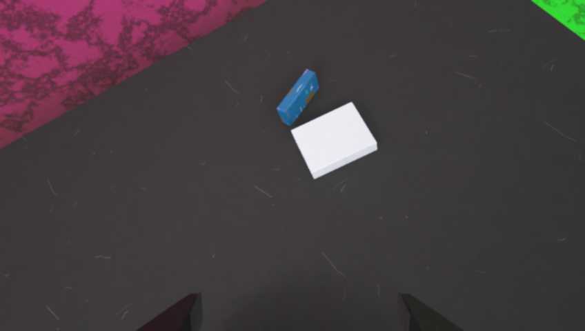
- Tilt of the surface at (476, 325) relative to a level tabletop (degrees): 0
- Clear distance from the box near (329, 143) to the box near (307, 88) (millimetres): 16
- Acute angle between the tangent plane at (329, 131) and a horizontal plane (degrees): 0
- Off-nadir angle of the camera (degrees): 28
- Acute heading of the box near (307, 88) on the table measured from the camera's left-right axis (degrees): 55
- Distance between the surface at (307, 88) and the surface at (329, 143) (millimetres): 76
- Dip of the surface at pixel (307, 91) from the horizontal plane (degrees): 90
